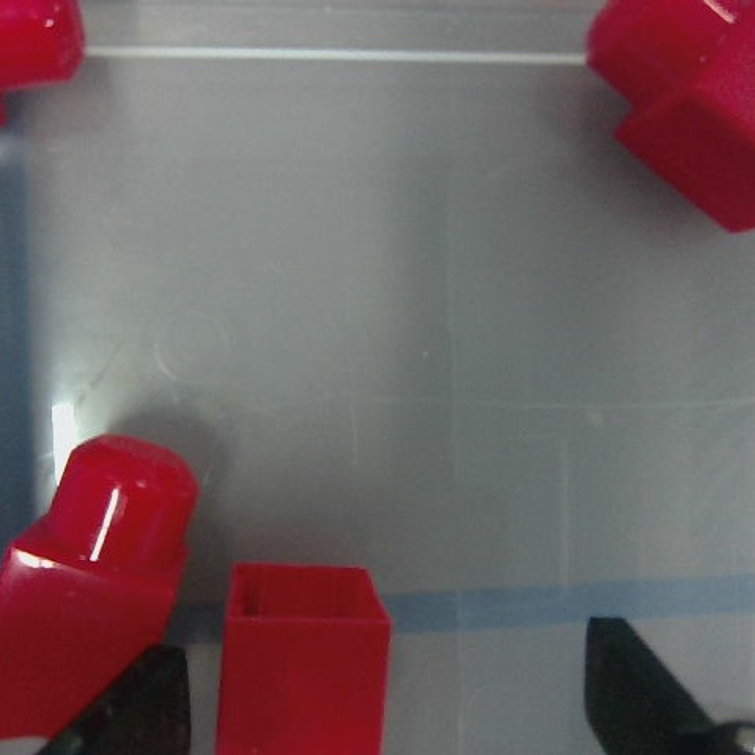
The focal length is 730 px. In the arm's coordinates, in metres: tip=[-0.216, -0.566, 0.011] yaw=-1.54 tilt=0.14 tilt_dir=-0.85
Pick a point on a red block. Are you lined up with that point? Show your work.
Red block: pixel (299, 661)
Going straight down, the gripper lands at: (375, 642)
Error right in the image ≈ -0.019 m
Error up in the image ≈ 0.007 m (measured in the arm's xy plane; from this camera angle, the point appears below the landing spot)
Image right, in the arm's axes = (cos(yaw), sin(yaw)) = (cos(-1.54), sin(-1.54)) = (0.031, -1.000)
Image up, in the arm's axes = (-sin(yaw), cos(yaw)) = (1.000, 0.031)
Move = error right × image right + error up × image up = -0.019 × (0.031, -1.000) + 0.007 × (1.000, 0.031) = (0.006, 0.019) m
Target = tip + move = (-0.216, -0.566) + (0.006, 0.019) = (-0.210, -0.547) m
Length of the move = √(0.006² + 0.019²) = 0.01992 m
Lined up (within 0.02 m)? 0.01992 < 0.02, so yes
